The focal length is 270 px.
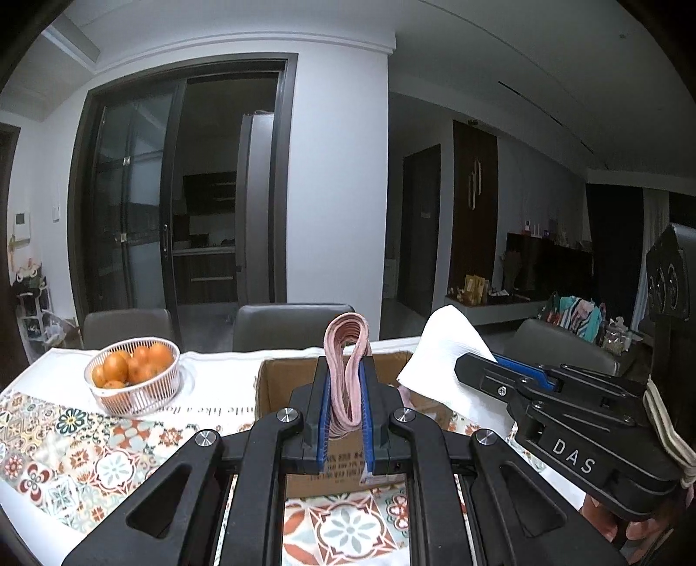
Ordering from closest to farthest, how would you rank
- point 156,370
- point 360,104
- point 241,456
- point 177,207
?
point 241,456, point 156,370, point 360,104, point 177,207

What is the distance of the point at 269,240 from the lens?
1.495 meters

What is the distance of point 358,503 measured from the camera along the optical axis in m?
0.281

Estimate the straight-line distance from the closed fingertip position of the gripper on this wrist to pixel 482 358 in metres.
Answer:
0.081

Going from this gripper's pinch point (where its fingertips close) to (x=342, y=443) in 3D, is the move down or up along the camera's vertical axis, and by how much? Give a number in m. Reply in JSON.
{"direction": "down", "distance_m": 0.126}

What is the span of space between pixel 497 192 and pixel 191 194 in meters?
3.766

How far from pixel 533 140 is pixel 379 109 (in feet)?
7.955

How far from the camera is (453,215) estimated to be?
2526mm

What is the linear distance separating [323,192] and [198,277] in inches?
95.69

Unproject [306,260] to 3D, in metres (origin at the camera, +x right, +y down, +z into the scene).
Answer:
(-0.221, -0.201, 1.496)

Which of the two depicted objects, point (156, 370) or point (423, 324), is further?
point (423, 324)

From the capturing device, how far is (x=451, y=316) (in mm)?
170

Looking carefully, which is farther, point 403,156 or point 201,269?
point 403,156

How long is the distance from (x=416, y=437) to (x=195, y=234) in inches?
144.40

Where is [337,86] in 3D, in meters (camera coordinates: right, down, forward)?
(-0.044, -1.268, 1.255)

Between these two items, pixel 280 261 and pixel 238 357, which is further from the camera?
pixel 280 261

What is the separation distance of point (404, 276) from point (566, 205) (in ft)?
9.584

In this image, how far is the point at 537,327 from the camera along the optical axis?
1.993 ft

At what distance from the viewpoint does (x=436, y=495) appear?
4.8cm

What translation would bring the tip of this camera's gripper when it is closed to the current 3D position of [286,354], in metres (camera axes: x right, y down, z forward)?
(-0.158, 0.123, 0.573)

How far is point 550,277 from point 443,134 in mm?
2356

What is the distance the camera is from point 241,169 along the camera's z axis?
1.489 meters

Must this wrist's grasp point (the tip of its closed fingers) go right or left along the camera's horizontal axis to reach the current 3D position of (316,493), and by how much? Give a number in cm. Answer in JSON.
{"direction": "left", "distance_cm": 3.8}

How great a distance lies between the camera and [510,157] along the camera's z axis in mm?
2495

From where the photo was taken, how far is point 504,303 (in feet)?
8.059

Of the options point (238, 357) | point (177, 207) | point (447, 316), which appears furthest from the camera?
point (177, 207)

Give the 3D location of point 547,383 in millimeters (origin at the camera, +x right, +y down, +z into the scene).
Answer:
(114, 49, 113)
